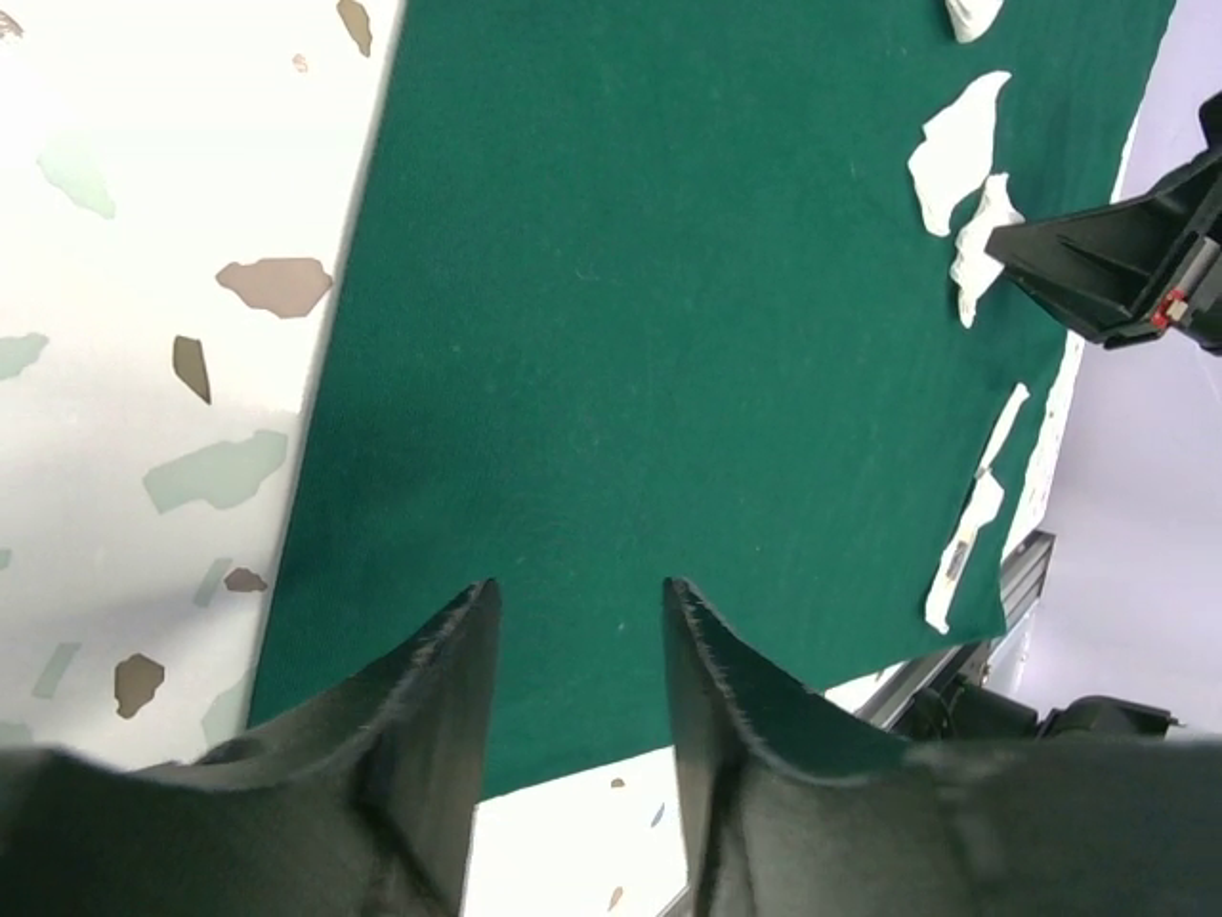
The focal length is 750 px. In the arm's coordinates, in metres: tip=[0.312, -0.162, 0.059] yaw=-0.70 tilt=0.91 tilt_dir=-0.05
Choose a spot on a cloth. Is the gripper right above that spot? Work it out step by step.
Cloth: pixel (652, 342)
Spot straight below the gripper: (442, 517)
Offset right in the image: about 0.074 m
Offset up in the image: about 0.033 m
Image right, in the arm's axes = (cos(yaw), sin(yaw)) = (cos(-0.70), sin(-0.70)) = (0.765, -0.644)
Image up, in the arm's axes = (-sin(yaw), cos(yaw)) = (0.644, 0.765)
Move = offset right * image right + offset up * image up = 0.074 * (0.765, -0.644) + 0.033 * (0.644, 0.765) = (0.078, -0.022) m
Target = tip + move = (0.312, -0.162) + (0.078, -0.022) = (0.390, -0.184) m
Distance to move = sqrt(0.078^2 + (-0.022)^2) = 0.081 m
Lined up (within 0.02 m)? 0.081 >= 0.02, so no
